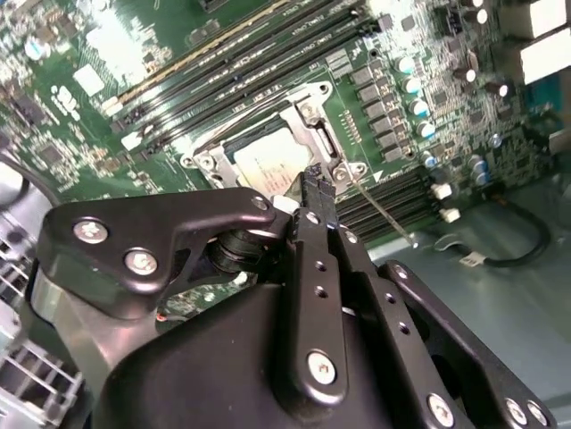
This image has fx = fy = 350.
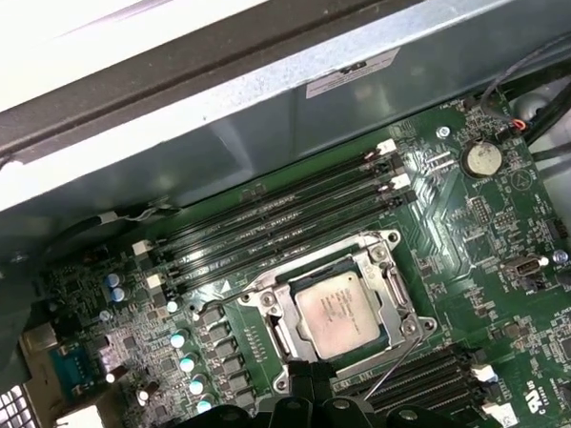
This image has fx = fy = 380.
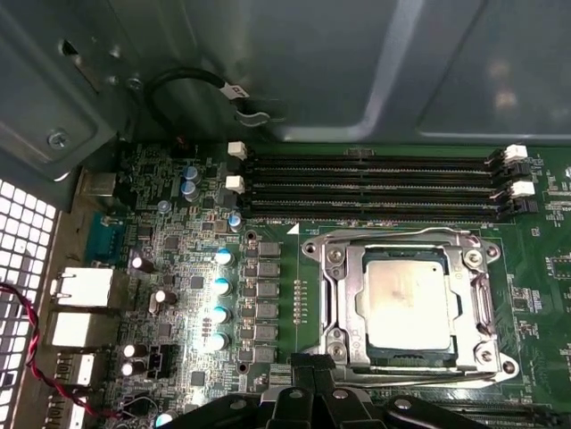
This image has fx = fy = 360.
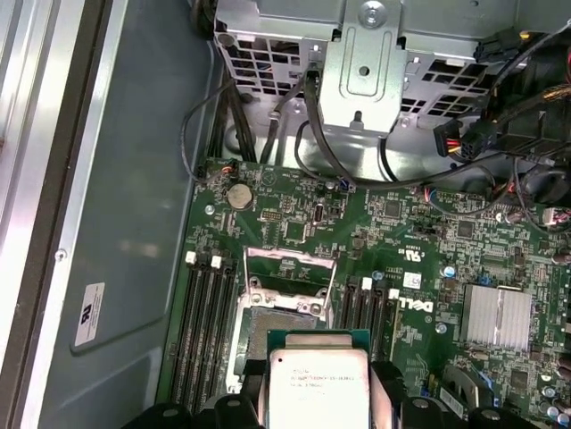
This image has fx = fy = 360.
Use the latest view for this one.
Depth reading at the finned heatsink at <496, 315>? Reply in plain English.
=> The camera sees the finned heatsink at <496, 315> at a depth of 25.9 centimeters.
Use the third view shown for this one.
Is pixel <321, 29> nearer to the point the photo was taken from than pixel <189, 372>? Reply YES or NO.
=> YES
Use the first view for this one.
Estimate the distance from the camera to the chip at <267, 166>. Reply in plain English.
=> The depth of the chip at <267, 166> is 21.7 centimeters.
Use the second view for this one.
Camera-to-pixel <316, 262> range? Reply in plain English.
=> The distance between the camera and pixel <316, 262> comes out to 22.3 centimeters.
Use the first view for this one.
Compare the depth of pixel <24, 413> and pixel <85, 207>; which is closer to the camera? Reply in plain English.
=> When pixel <24, 413> and pixel <85, 207> are compared by distance to the camera, the closer is pixel <85, 207>.
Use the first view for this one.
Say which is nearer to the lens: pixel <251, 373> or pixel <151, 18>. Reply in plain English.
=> Measured from the camera, the closer of pixel <251, 373> and pixel <151, 18> is pixel <251, 373>.
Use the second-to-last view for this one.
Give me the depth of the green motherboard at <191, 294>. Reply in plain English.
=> Relative to the camera, the green motherboard at <191, 294> sits at a depth of 18.3 centimeters.
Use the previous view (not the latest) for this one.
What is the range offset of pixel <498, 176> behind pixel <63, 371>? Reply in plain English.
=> Along the optical axis, pixel <498, 176> lies beyond pixel <63, 371> by 2.7 centimeters.
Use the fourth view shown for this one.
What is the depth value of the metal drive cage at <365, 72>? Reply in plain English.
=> The scene depth at the metal drive cage at <365, 72> is 21.4 centimeters.
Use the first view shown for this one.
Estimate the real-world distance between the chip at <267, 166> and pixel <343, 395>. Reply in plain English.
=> Measured point to point, the chip at <267, 166> and pixel <343, 395> are 16.8 centimeters apart.
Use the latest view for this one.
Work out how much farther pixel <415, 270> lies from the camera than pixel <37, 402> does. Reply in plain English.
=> The front-to-back separation from pixel <37, 402> back to pixel <415, 270> is 14.2 centimeters.
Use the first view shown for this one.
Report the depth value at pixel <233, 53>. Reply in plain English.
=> The z-distance from the camera to pixel <233, 53> is 19.0 centimeters.
